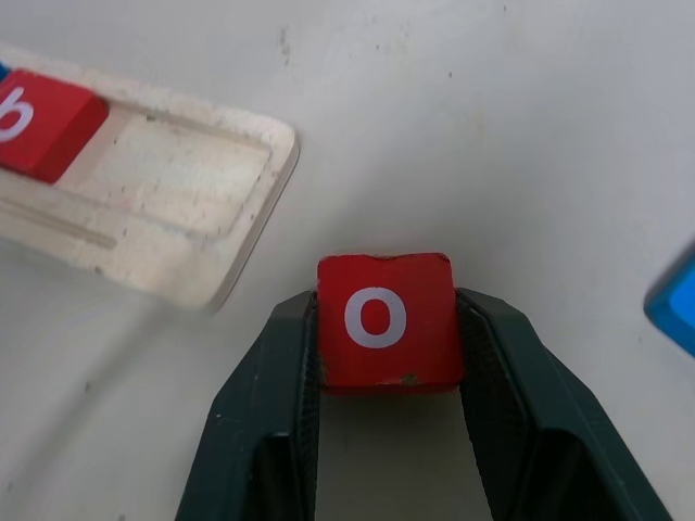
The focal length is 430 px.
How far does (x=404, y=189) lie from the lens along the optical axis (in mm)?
117

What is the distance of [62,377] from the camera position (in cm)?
10.2

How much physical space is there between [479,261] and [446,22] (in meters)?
0.087

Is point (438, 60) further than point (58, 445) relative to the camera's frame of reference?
Yes

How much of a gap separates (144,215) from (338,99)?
0.066 meters

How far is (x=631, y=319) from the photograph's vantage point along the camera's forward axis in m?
0.099

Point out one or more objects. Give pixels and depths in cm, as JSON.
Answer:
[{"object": "pale wooden tray", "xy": [186, 244], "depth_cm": 10.9}]

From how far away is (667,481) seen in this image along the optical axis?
0.085 meters

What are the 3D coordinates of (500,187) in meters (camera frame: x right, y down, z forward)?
(0.043, -0.020, 0.115)

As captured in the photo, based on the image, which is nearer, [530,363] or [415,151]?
[530,363]

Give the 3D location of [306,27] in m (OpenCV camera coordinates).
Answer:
(-0.012, -0.080, 0.147)

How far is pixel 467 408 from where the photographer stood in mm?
85

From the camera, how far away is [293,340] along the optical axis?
74 millimetres

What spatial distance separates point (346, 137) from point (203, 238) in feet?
0.166

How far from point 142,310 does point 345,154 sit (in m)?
0.069

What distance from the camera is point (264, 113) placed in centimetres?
13.2

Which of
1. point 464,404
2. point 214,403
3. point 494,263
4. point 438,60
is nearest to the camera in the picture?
point 214,403

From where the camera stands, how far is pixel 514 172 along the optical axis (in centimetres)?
11.7
